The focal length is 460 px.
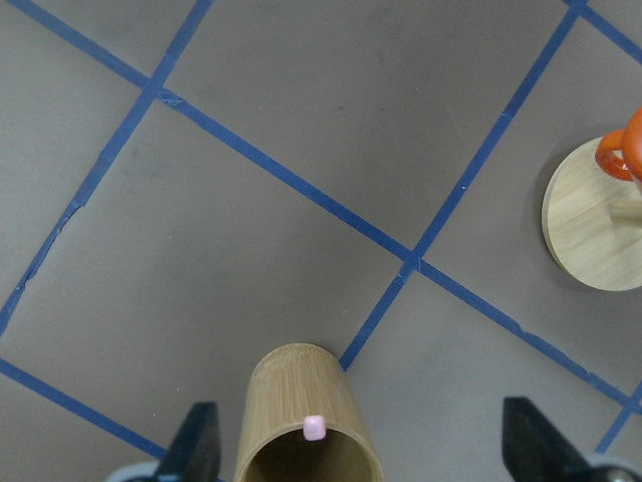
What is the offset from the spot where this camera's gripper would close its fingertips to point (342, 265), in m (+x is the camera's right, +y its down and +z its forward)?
(0.002, -0.038, 0.210)

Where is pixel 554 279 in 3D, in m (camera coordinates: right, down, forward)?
(0.191, 0.035, 0.388)

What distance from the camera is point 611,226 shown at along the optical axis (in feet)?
1.233

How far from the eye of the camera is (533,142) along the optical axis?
374 millimetres

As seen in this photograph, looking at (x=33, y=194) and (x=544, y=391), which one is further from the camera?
(x=544, y=391)

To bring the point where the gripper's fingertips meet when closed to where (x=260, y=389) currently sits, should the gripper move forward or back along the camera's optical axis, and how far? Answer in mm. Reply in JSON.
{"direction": "forward", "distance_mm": 155}

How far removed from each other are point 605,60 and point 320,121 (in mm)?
236

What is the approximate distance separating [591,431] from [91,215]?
45.4 centimetres

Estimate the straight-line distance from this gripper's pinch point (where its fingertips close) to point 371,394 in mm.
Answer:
236

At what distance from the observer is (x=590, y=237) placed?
0.376 meters

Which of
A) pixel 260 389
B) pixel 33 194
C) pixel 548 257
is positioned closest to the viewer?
pixel 260 389

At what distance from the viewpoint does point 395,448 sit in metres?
0.390

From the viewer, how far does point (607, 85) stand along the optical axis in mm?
375

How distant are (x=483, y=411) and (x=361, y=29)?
327 millimetres

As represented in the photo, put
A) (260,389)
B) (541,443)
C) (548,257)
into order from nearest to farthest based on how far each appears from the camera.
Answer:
(541,443)
(260,389)
(548,257)

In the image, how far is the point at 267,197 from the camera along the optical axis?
359 mm

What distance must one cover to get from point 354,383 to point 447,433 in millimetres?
93

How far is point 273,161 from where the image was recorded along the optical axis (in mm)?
356

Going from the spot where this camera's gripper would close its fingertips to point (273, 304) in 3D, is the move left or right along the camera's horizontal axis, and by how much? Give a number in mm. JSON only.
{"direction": "left", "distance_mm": 53}

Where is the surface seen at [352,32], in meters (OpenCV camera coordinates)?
(0.019, -0.156, 0.351)

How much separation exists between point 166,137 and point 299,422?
0.226 meters

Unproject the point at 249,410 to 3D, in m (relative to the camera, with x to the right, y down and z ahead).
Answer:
(-0.051, 0.113, 0.305)

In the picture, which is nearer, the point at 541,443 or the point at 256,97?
the point at 541,443

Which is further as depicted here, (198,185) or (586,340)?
(586,340)

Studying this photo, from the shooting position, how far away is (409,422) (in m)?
0.389

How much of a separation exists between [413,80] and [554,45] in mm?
118

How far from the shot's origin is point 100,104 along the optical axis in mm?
340
